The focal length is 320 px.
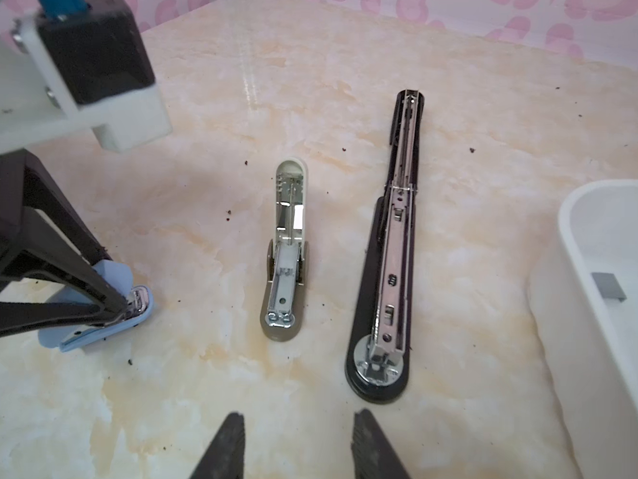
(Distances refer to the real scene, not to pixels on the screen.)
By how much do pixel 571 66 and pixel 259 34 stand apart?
17.03 inches

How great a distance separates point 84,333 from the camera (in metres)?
0.190

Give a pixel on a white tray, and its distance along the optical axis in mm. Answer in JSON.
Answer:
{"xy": [576, 206], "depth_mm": 196}

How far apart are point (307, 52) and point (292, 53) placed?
22 mm

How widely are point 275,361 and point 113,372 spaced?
102 mm

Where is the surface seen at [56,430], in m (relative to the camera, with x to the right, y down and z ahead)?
(-0.151, 0.102, 0.173)

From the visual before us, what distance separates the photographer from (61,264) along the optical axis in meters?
0.135

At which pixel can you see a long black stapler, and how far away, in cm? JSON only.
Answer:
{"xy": [392, 255], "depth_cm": 21.6}

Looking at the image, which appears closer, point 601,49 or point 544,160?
point 544,160

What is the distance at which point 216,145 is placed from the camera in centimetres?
33.6

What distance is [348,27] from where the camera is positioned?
1.712ft

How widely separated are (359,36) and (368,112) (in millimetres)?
202

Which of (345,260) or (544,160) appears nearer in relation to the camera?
(345,260)

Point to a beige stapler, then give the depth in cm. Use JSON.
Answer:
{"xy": [286, 264], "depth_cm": 21.8}

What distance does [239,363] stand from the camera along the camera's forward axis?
19.9 centimetres

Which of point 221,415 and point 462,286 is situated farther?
point 462,286

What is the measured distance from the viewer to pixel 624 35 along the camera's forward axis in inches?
17.36

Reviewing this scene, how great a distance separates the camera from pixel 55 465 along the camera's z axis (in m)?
0.163

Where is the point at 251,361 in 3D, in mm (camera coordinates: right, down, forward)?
(-43, 72, 200)

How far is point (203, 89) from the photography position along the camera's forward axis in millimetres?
409
